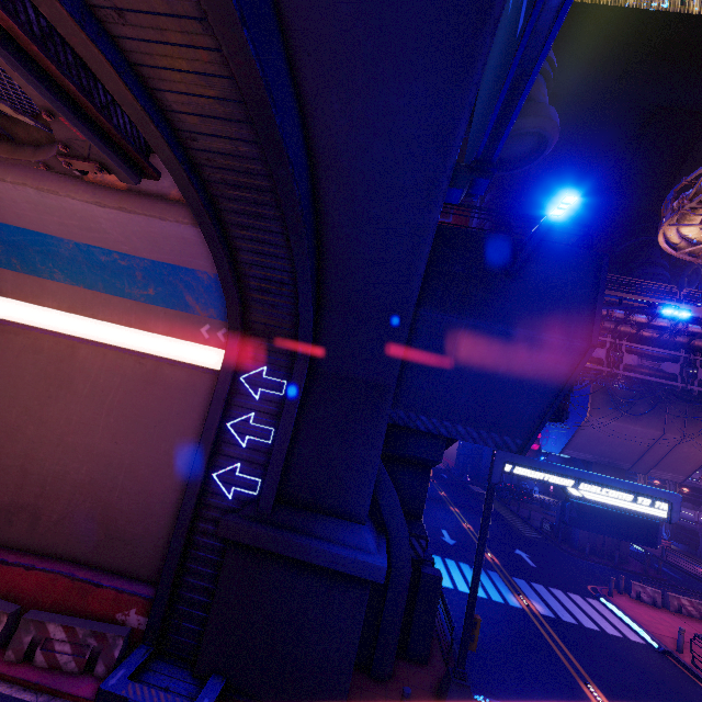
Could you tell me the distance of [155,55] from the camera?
459 cm

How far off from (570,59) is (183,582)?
3251 inches

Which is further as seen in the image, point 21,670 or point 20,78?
point 21,670

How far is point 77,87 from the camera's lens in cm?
500

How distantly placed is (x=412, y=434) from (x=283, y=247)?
27.4ft

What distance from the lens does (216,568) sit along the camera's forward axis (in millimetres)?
9609

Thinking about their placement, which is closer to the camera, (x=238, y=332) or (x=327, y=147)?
(x=327, y=147)

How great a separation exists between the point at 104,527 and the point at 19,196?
366 inches

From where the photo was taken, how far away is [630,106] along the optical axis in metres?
60.7

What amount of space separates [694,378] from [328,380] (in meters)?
29.4

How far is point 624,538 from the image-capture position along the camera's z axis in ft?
33.2

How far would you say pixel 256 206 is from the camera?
7.20m

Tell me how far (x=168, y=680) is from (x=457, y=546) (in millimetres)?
19925

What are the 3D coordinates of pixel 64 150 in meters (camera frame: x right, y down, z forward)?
(-4.87, -3.40, 5.96)

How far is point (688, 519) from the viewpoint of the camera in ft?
129

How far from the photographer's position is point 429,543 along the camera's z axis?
2319cm

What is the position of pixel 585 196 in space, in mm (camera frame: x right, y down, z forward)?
(52916, -34823, 79312)

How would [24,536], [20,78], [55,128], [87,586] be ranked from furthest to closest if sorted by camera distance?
[24,536]
[87,586]
[55,128]
[20,78]

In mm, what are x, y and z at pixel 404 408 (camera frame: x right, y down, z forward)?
(1886, 2042, 12445)

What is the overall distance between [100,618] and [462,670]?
10128 mm

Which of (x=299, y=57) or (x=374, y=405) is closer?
(x=299, y=57)

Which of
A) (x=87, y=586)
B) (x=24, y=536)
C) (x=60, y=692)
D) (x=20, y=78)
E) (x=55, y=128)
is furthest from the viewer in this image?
(x=24, y=536)

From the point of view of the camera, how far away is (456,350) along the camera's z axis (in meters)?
10.6
